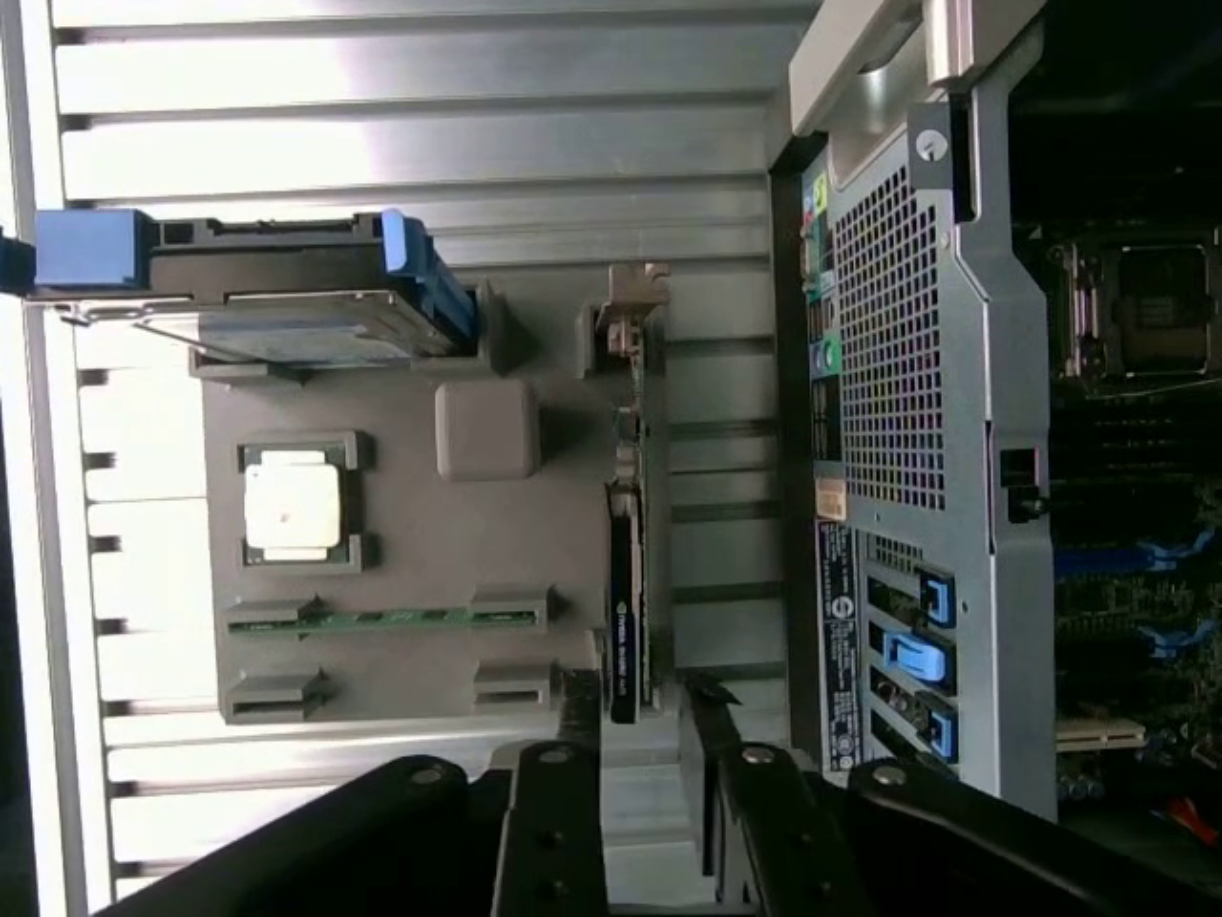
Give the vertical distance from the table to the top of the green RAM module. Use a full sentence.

Measured up from the table, the highest point of the green RAM module is at 3 cm.

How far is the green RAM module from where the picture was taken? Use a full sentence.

Along the camera's viewing axis, the green RAM module is 34 cm out.

